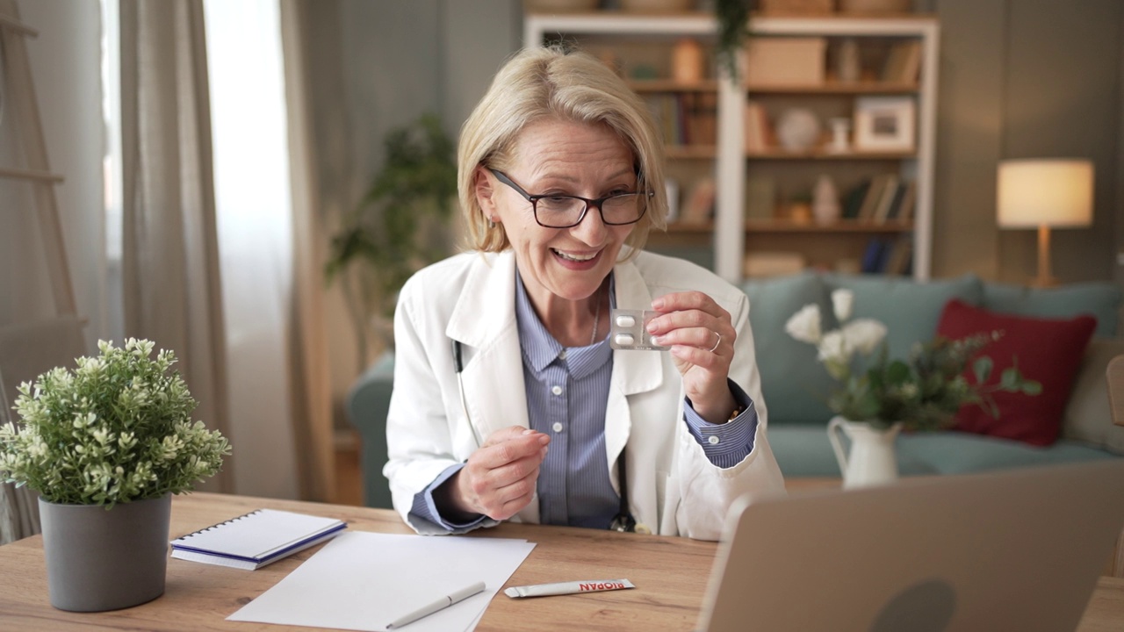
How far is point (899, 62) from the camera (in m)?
4.66
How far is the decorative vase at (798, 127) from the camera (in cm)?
472.7
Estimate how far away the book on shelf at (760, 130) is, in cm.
469.5
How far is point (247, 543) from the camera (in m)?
1.06
